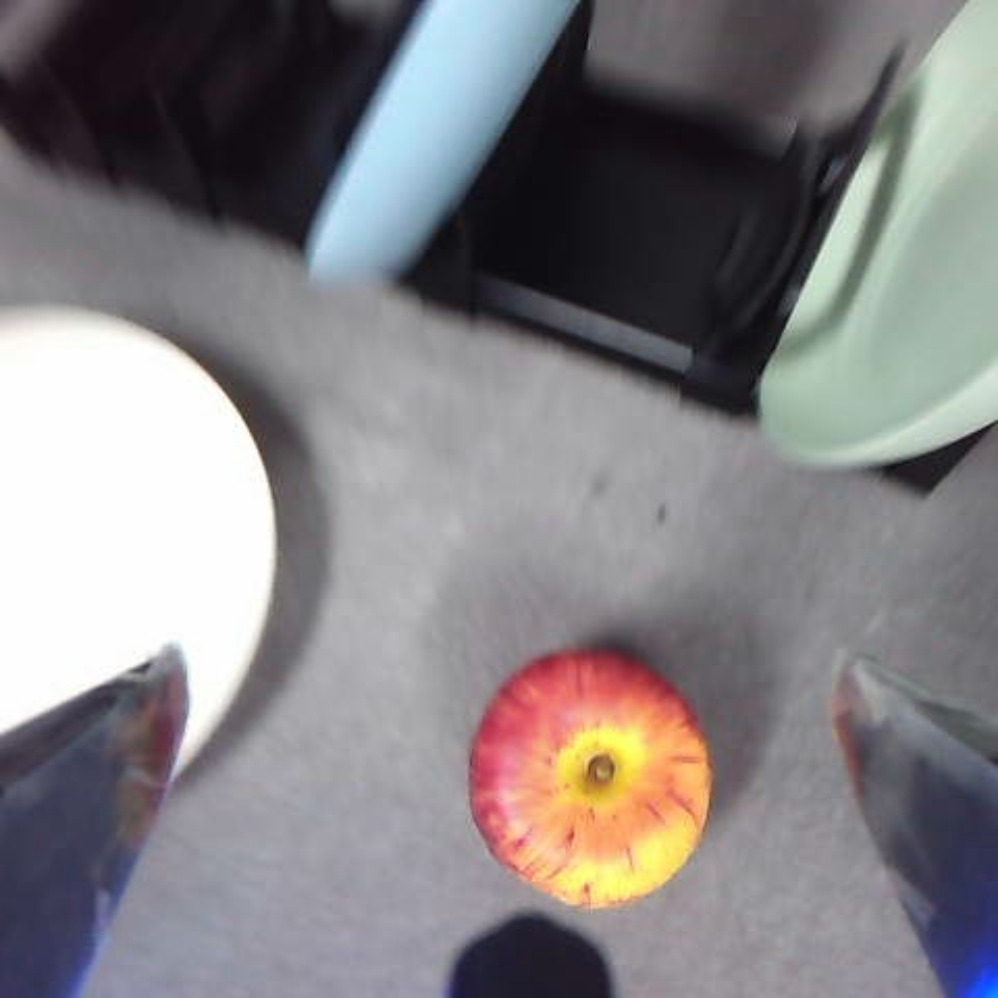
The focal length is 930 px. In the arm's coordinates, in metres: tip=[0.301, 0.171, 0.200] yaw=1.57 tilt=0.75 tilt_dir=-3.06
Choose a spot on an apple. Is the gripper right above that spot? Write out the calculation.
Apple: at (589, 749)
Spot straight below the gripper: (545, 763)
Gap right in the image: about 0.012 m
Gap up in the image: about 0.005 m
Image right, in the arm's axes = (cos(yaw), sin(yaw)) = (cos(1.57), sin(1.57)) = (0.001, 1.000)
Image up, in the arm's axes = (-sin(yaw), cos(yaw)) = (-1.000, 0.001)
Move = gap right * image right + gap up * image up = 0.012 * (0.001, 1.000) + 0.005 * (-1.000, 0.001) = (-0.005, 0.012) m
New position = tip + move = (0.301, 0.171) + (-0.005, 0.012) = (0.296, 0.183) m
Length of the move = sqrt((-0.005)^2 + 0.012^2) = 0.013 m
Lined up (within 0.02 m)? 0.013 < 0.02, so yes
